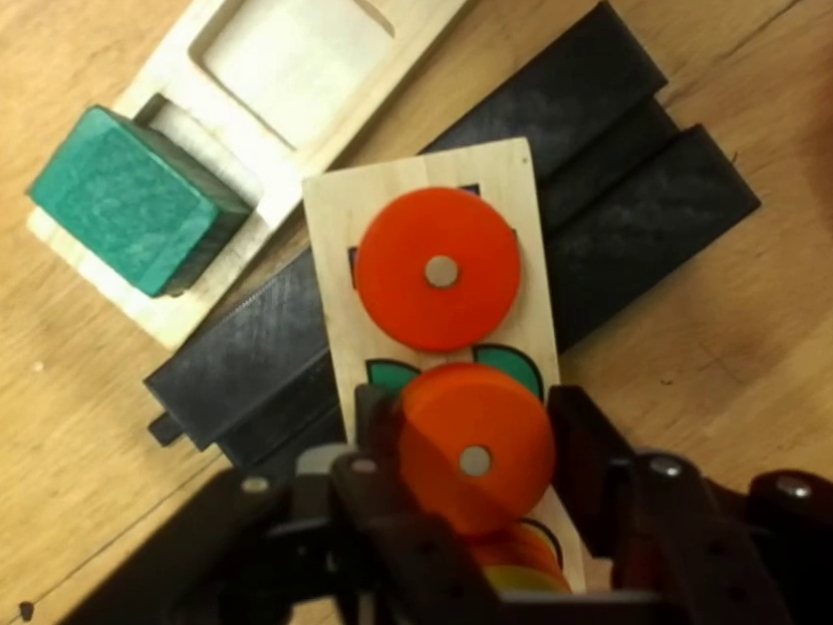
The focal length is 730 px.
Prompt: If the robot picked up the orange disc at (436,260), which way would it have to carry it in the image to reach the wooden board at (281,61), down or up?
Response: up

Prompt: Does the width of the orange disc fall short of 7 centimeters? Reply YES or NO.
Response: YES

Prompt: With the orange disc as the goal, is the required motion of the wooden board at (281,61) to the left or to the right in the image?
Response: right

